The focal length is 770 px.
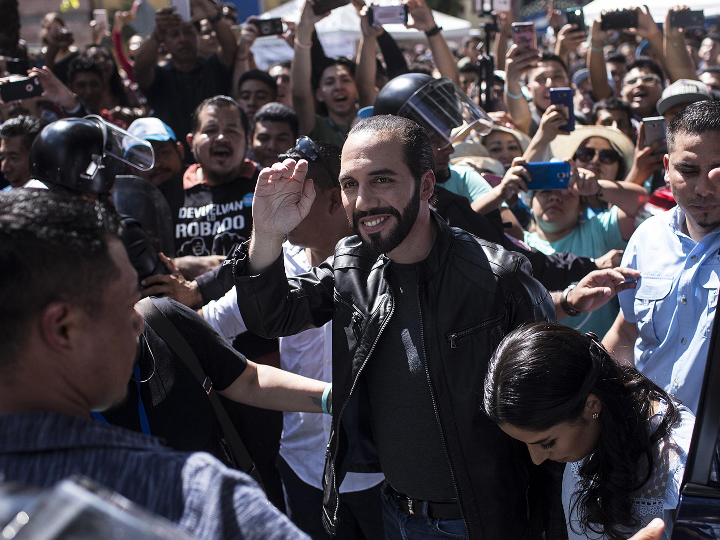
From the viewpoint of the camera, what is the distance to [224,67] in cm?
666

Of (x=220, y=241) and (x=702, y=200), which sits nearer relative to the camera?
(x=702, y=200)

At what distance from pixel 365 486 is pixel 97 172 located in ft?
5.88

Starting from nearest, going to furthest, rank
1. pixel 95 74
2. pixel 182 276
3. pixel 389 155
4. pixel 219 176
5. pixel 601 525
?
pixel 601 525
pixel 389 155
pixel 182 276
pixel 219 176
pixel 95 74

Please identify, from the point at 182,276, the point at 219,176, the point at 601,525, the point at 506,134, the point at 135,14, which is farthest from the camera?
the point at 135,14

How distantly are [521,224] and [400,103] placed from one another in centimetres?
149

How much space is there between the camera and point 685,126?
271 cm

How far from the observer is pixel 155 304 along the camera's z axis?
7.73ft

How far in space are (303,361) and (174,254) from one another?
4.45ft

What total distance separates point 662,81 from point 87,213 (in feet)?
20.5

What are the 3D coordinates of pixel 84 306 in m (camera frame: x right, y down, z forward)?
(-0.44, 0.06, 1.23)

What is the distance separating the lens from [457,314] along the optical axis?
2332 millimetres

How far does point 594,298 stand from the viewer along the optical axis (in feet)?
8.44

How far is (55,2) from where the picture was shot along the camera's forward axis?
3185 centimetres

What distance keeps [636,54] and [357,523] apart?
8354 millimetres

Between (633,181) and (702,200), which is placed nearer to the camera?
(702,200)

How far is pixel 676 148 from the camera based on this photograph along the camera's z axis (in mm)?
2727

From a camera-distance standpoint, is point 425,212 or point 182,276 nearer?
point 425,212

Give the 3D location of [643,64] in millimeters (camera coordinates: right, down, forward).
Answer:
(2346, -1698, 6364)

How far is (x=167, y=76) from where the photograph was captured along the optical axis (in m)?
6.53

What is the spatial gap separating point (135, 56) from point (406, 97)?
12.9ft

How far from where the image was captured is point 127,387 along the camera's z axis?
1.71m

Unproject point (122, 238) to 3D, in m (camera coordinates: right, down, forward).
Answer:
(-0.96, -0.13, 3.11)
